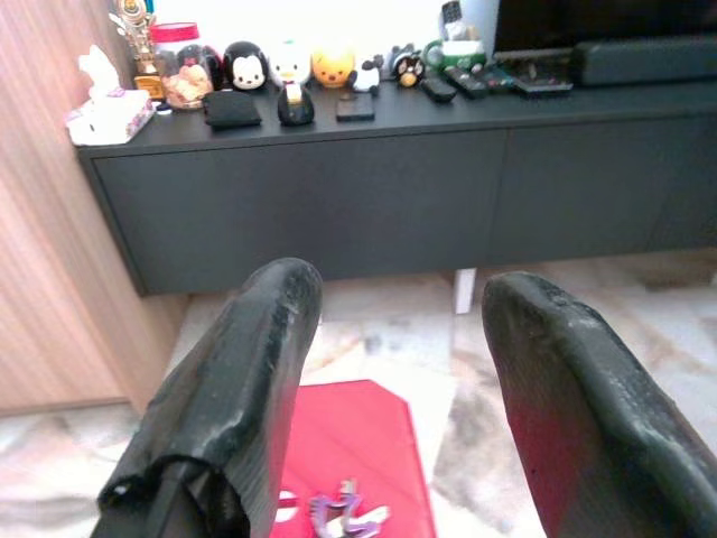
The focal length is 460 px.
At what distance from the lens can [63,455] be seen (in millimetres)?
937

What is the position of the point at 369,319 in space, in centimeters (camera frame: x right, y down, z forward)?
(3.5, 15.3, 123.0)

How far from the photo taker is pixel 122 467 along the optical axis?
6.1cm

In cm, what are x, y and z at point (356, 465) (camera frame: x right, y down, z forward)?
(0.1, 18.7, 41.5)

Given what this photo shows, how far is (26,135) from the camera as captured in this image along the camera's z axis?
0.68m

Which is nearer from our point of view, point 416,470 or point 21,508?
point 416,470

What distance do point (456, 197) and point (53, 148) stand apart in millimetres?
732

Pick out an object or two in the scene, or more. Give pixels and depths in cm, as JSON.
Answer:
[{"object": "keys", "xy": [343, 517], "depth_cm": 36.2}]

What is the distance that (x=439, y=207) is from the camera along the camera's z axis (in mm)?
929

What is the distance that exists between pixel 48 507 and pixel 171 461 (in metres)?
1.07

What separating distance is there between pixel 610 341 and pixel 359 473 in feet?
1.28

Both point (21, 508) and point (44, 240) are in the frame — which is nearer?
point (44, 240)

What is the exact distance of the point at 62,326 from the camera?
31.99 inches

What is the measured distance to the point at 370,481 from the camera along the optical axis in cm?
40.2

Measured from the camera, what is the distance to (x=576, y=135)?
858 mm

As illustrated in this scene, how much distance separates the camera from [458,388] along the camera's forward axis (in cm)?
102.9

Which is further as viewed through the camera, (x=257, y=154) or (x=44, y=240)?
(x=257, y=154)

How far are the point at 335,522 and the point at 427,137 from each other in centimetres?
67.7
